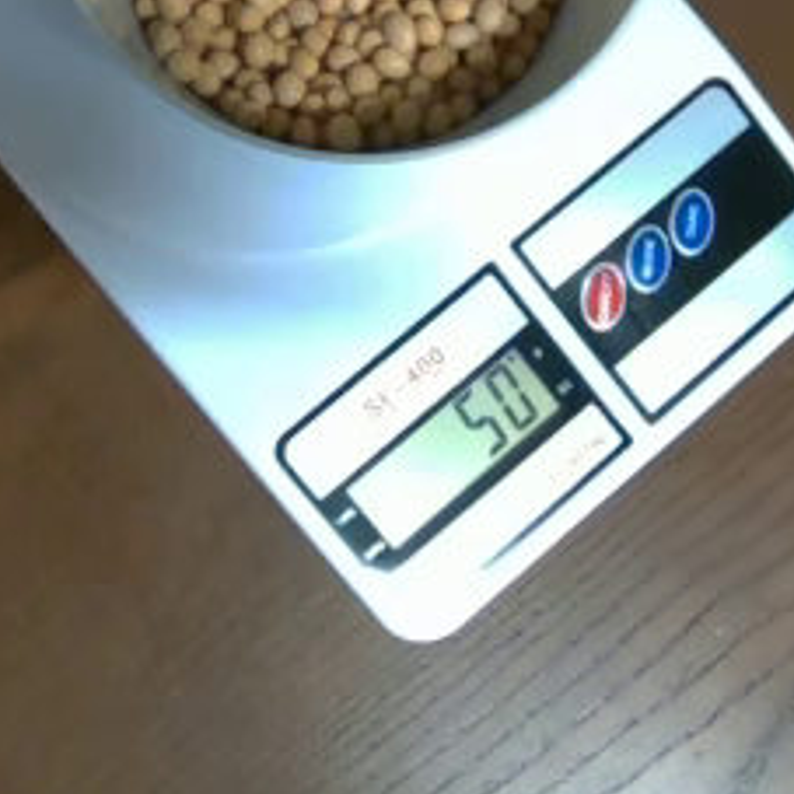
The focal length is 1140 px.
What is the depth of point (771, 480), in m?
0.29
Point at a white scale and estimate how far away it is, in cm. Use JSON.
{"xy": [449, 323], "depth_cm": 26.5}
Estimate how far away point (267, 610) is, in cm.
27.6
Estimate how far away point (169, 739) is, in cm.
27.1
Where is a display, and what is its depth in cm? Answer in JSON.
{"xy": [480, 424], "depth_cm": 26.6}
